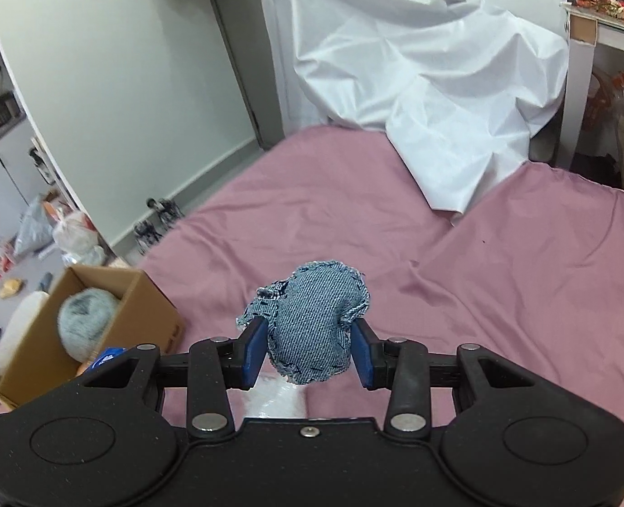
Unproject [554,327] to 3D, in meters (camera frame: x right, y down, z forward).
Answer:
(0.215, 0.067, 0.239)

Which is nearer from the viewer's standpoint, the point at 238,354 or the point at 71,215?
the point at 238,354

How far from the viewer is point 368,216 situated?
413 millimetres

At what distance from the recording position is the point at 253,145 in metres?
1.67

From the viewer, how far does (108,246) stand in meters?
1.30

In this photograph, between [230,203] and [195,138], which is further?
[195,138]

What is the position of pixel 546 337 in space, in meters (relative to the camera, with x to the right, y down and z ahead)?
(0.203, 0.074, 0.235)

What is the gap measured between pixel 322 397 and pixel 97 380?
22.1cm

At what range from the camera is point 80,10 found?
30.96 inches

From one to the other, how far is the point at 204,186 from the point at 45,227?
1.10m

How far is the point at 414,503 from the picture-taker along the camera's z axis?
38mm

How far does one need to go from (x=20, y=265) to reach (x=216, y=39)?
5.771ft

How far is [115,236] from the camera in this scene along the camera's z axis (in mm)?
1287

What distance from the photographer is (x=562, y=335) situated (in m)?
0.23

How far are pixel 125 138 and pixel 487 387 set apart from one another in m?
1.45

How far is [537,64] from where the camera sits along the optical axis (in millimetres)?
397

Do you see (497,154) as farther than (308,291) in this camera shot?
Yes

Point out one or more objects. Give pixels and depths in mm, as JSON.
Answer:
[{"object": "denim pouch", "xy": [310, 321], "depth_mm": 136}]
